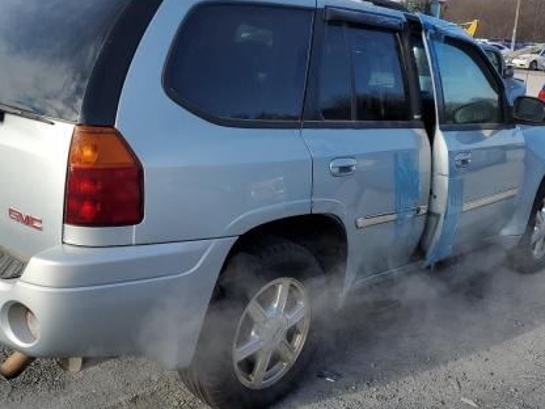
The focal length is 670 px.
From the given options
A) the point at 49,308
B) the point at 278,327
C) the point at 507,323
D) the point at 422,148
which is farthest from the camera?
the point at 507,323

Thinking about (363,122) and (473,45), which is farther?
(473,45)

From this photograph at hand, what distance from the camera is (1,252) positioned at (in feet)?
8.14

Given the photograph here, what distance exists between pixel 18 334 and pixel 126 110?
0.87m

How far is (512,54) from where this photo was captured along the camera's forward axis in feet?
109

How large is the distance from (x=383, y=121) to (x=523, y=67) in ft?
121

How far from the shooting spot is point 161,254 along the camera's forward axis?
2.32m

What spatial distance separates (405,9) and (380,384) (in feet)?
6.38

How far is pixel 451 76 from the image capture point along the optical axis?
3.80m

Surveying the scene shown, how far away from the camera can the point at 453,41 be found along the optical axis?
389cm

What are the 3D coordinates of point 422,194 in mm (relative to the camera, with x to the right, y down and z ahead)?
(777, -53, 3521)

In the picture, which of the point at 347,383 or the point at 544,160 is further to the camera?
the point at 544,160

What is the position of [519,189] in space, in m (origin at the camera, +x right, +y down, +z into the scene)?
(1.62, -0.10, 4.48)

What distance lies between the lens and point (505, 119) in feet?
14.0

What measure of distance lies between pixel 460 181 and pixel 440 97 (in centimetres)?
47

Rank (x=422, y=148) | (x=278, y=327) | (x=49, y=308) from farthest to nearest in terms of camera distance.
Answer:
(x=422, y=148)
(x=278, y=327)
(x=49, y=308)

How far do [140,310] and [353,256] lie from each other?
47.0 inches

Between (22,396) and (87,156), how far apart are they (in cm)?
134

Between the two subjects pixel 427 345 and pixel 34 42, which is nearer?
pixel 34 42

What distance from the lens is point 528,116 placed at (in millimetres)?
4257

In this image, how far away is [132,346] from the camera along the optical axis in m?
2.39

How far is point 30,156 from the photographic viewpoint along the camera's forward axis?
2.29 metres

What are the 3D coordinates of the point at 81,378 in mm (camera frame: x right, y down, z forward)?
(-892, 811, 3136)
